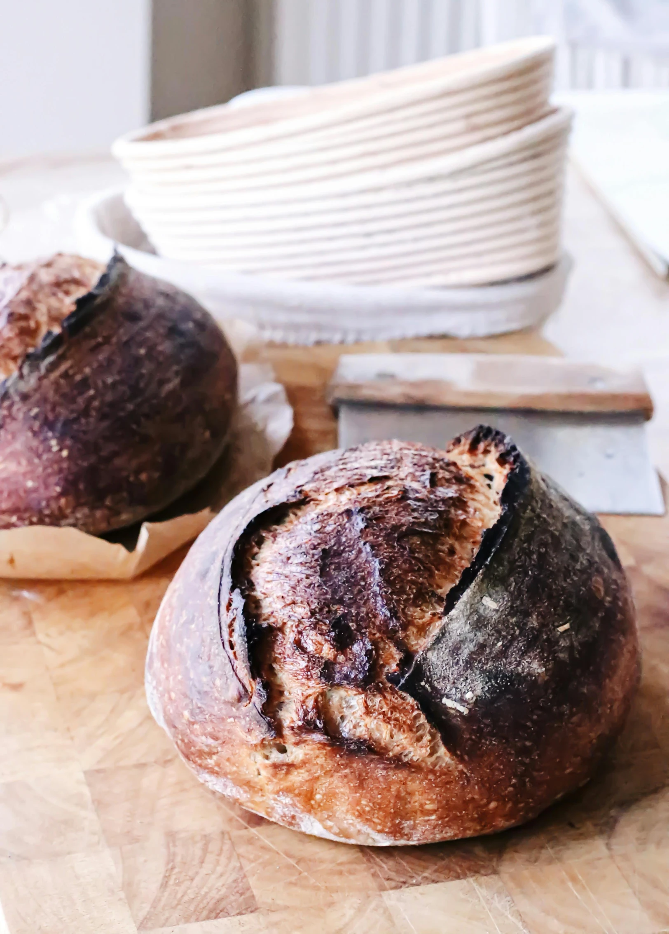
Estimate the physical length of the stack of banneton basket from the picture. (Unit: m) Leave out the unit. -> 0.239
How wide is the round sourdough loaf at (397, 644), so I know how far to open the claw in m? Leave out the unit. -> 0.178
Longest visible extent of the wooden handle of scraper in m? Leave out the unit. -> 0.157
